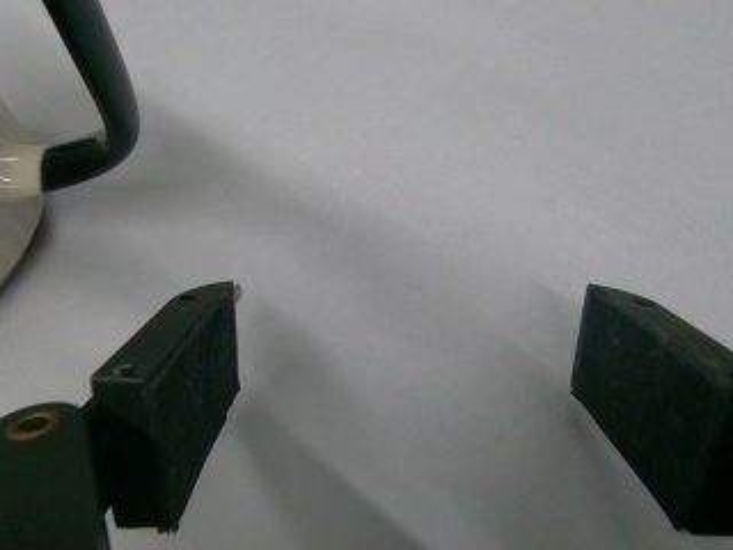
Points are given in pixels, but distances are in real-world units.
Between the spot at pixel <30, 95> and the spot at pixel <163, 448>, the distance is 149 mm.
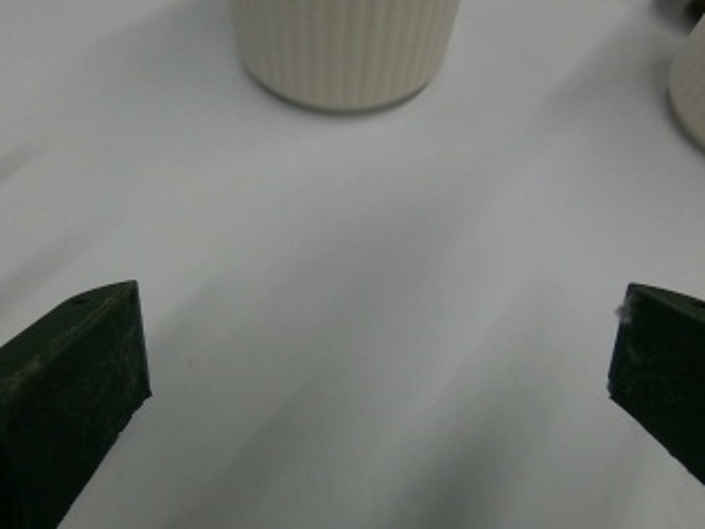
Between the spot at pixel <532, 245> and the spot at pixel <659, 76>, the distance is 113 mm.
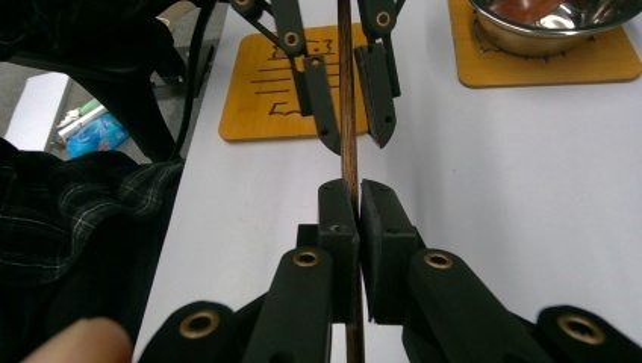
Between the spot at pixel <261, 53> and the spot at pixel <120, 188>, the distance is 236 mm.
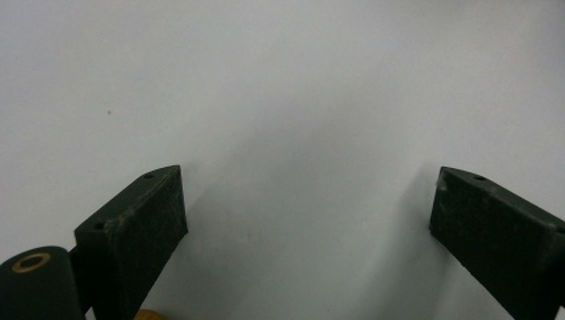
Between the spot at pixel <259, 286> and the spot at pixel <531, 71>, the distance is 145 mm.
